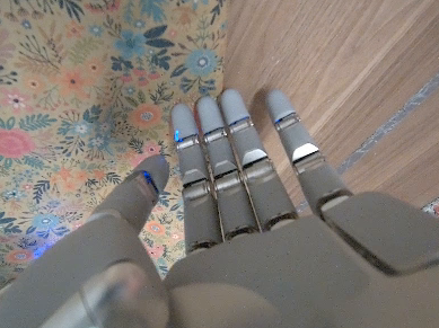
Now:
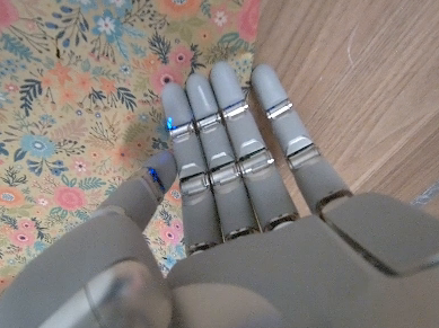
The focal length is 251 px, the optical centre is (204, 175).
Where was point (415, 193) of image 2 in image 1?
[407, 35]
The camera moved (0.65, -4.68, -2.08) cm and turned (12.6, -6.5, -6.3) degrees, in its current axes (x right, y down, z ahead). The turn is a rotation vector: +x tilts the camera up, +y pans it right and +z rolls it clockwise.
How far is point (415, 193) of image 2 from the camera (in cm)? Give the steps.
In image 1: (407, 35)
Lens distortion: small, but non-square pixels can throw off triangulation
Depth by eye ≈ 19.3 cm
